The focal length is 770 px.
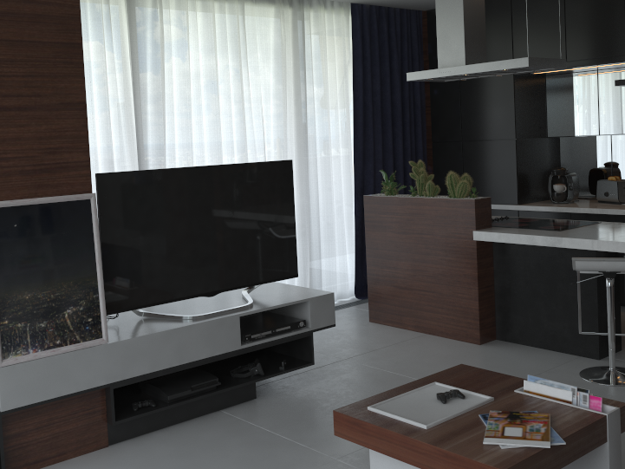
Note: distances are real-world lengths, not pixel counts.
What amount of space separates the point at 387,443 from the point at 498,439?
1.34 feet

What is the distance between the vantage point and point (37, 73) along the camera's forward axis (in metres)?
3.35

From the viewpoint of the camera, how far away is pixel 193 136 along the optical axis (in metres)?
5.63

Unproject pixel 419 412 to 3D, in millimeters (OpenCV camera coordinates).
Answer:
(408, 676, 2977)

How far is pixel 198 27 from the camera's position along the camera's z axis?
5601 mm

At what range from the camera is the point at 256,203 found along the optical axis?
4364mm

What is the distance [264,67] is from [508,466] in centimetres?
417

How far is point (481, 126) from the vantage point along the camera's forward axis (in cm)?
670

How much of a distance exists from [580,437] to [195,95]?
3794 mm

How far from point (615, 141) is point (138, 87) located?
3.99 meters

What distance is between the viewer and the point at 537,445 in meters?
2.60

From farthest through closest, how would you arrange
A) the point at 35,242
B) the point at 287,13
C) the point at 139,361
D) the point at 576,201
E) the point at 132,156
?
the point at 576,201 → the point at 287,13 → the point at 132,156 → the point at 139,361 → the point at 35,242

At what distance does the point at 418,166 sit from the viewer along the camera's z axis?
5442 mm

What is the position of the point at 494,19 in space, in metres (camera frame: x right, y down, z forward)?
(1.56, -1.84, 6.45)

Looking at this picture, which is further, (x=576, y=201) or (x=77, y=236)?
(x=576, y=201)

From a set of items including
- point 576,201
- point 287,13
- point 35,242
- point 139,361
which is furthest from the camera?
point 576,201

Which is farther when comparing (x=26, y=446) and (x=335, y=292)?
(x=335, y=292)

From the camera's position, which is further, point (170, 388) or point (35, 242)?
point (170, 388)

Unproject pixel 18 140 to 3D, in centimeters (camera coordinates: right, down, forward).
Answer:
(-128, -41, 332)

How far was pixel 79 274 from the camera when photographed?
11.6 ft

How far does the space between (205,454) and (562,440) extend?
165cm

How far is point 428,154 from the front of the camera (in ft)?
23.7

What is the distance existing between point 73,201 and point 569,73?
15.2ft
